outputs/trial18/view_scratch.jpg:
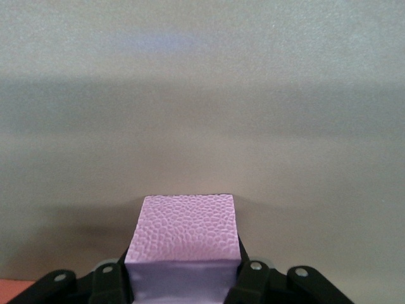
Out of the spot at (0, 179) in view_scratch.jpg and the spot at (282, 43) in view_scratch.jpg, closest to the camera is the spot at (282, 43) in view_scratch.jpg.
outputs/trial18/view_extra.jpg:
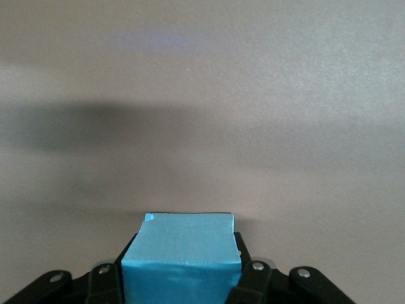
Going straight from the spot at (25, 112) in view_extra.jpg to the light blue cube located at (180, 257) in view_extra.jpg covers 140 millimetres.
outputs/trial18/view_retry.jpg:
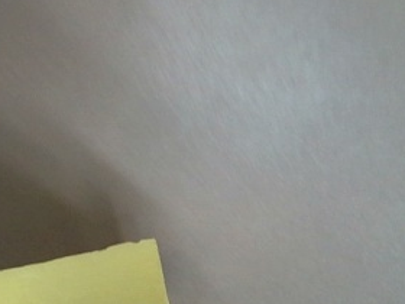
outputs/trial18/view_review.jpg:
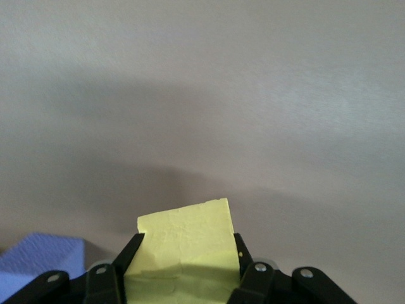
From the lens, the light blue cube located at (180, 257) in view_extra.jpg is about 123 millimetres away.
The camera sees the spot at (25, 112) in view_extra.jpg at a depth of 162 millimetres.
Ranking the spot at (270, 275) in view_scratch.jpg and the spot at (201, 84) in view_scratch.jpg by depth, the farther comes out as the spot at (201, 84) in view_scratch.jpg.
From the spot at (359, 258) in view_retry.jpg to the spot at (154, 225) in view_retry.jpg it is 75 millimetres.
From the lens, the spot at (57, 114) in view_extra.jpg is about 161 millimetres away.
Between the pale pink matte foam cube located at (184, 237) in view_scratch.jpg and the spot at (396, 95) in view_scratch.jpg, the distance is 152 millimetres.
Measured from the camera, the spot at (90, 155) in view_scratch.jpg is 158 millimetres away.
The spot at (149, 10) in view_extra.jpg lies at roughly 145 millimetres from the camera.
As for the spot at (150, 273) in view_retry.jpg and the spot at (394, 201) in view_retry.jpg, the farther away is the spot at (394, 201) in view_retry.jpg.
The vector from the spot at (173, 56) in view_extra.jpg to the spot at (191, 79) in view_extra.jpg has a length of 18 millimetres.
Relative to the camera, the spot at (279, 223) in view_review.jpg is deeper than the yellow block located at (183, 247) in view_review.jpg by 117 millimetres.
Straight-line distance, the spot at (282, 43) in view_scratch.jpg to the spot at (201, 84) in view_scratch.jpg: 51 millimetres.
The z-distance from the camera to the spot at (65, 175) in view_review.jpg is 248 millimetres.
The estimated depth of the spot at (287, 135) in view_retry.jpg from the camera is 196 millimetres.
